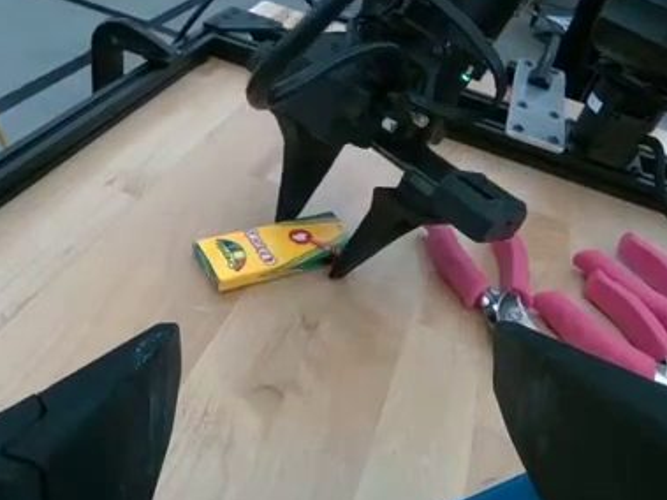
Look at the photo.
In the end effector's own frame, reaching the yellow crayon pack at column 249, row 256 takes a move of 1.1 in to the left, 2.6 in down and 8.5 in forward.
